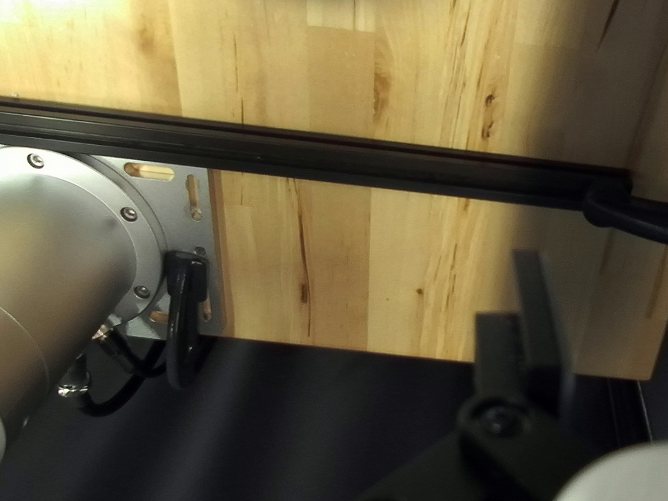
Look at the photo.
In this image, the depth of the spot at pixel 312,272 is roughly 46.8 cm.
In this image, the depth of the spot at pixel 622,185 is roughly 38.2 cm.
In this image, the depth of the spot at pixel 471,405 is roughly 10.4 cm.
In this image, the depth of the spot at pixel 590,459 is roughly 9.0 cm.
In this image, the depth of the spot at pixel 632,35 is roughly 35.5 cm.
In this image, the depth of the spot at pixel 600,476 is roughly 7.2 cm.
In camera coordinates, the spot at pixel 249,173 has a depth of 41.8 cm.
As the crow flies, the spot at pixel 600,476 to the spot at pixel 249,173 is 35.9 cm.
